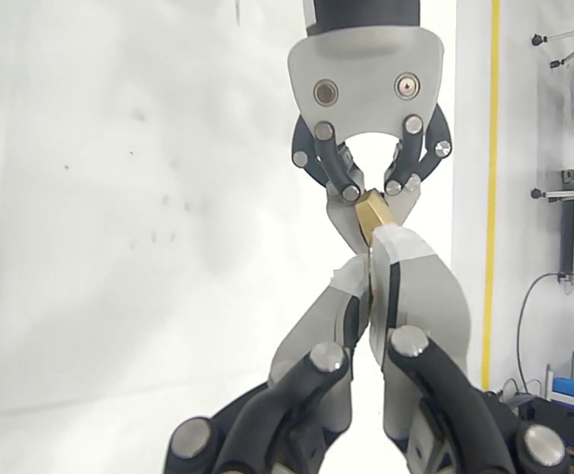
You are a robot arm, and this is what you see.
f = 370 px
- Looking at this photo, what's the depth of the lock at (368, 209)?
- That's 18.1cm.
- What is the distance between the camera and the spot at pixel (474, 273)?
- I'd say 181.3cm.
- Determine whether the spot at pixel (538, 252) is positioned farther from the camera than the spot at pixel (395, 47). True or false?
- true
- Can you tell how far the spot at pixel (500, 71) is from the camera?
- It's 199.5cm away.
